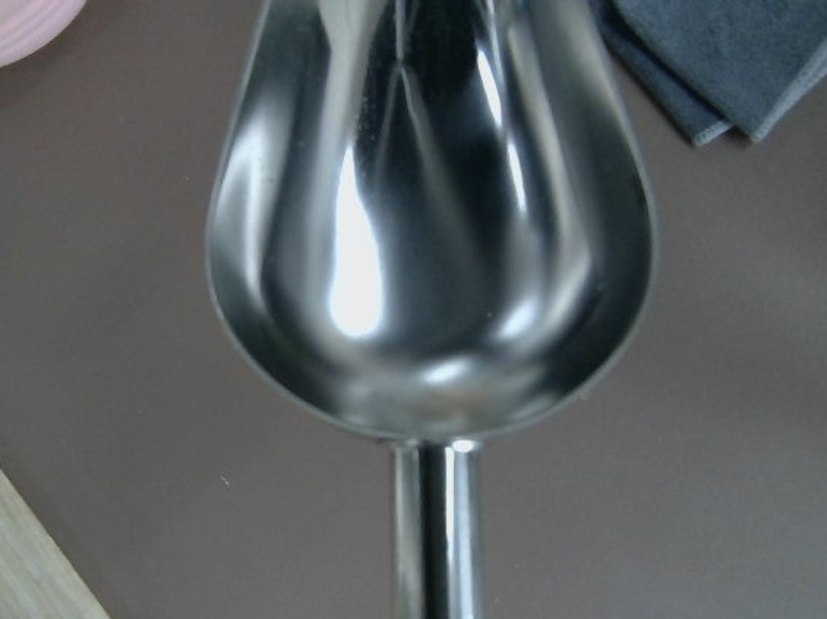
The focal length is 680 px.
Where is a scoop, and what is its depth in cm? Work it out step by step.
Position in the image: (429, 223)
Edge pixels: (243, 351), (616, 351)
Size in pixels = 616 - 243 = 373 px
True size ≈ 7.3 cm
Depth = focal length · true size / size in pixels = 680 · 7.3 / 373 = 13.3 cm
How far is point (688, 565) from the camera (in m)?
0.347
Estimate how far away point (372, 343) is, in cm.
12.9
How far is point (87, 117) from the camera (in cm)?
38.0
